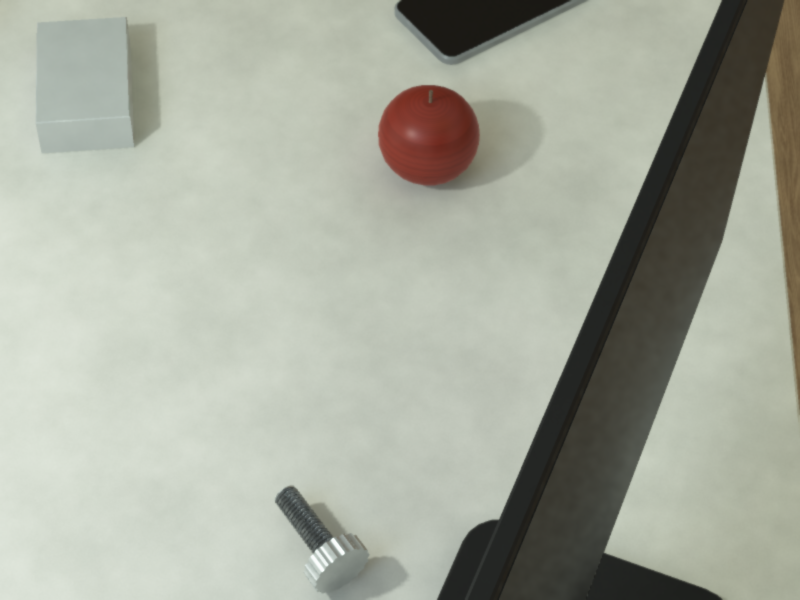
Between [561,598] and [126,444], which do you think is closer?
[561,598]

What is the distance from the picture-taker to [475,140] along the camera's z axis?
1227 mm

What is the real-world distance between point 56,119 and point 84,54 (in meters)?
0.067

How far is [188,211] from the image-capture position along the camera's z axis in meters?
1.235

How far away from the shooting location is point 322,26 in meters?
1.355

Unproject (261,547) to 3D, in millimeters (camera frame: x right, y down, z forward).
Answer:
(-84, 150, 1070)

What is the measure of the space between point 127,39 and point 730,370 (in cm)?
49.8

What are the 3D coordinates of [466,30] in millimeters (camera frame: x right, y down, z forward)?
(50, -205, 1344)

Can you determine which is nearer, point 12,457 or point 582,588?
point 582,588

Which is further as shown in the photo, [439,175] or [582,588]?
[439,175]

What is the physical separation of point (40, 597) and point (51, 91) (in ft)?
1.280

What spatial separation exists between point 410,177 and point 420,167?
0.015 metres

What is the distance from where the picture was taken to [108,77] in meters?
1.270

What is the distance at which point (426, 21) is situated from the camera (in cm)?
134.9

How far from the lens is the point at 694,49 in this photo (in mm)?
1349

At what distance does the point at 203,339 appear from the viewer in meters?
1.166

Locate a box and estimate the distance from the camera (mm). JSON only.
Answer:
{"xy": [84, 85], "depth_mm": 1264}

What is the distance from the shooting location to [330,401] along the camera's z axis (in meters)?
1.138
